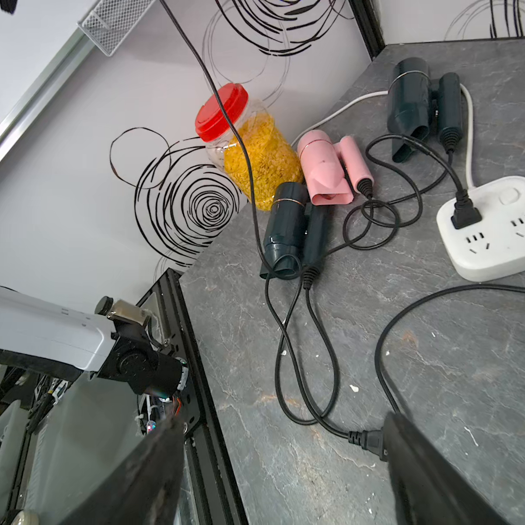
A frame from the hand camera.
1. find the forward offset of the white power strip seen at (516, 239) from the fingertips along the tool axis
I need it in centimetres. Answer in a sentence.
Ignoring sideways offset, the white power strip seen at (516, 239) is ahead of the fingertips along the gripper's pointing direction by 20.8 cm.
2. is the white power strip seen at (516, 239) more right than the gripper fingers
yes
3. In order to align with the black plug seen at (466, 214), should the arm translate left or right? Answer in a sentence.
In the photo, the black plug seen at (466, 214) is found to the right of the gripper.
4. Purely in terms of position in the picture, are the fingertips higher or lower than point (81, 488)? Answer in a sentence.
The fingertips are higher in the picture.
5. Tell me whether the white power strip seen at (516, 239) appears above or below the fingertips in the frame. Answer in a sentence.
In the frame, the white power strip seen at (516, 239) is above the fingertips.
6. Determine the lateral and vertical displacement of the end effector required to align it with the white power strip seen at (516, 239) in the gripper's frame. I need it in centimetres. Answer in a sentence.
It's 22.8 cm right and 2.4 cm down in the gripper's frame.
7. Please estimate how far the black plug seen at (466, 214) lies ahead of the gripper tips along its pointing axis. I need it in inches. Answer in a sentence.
To be level with the black plug seen at (466, 214), the gripper must still advance 9.6 in.
